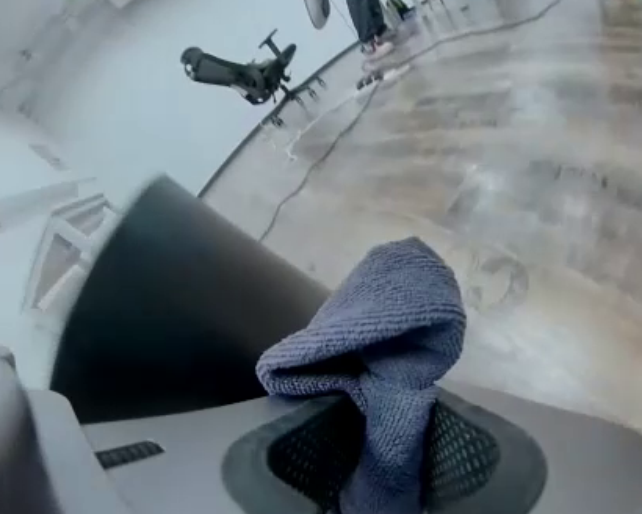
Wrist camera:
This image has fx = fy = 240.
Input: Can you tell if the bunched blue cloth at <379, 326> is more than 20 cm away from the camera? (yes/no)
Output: no
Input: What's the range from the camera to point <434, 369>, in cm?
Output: 7.4 cm
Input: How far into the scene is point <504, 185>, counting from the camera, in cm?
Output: 23.6 cm
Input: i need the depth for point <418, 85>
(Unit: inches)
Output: 23.3 in
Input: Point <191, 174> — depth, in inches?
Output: 122.7 in
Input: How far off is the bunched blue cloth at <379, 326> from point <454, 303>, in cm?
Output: 2.6 cm
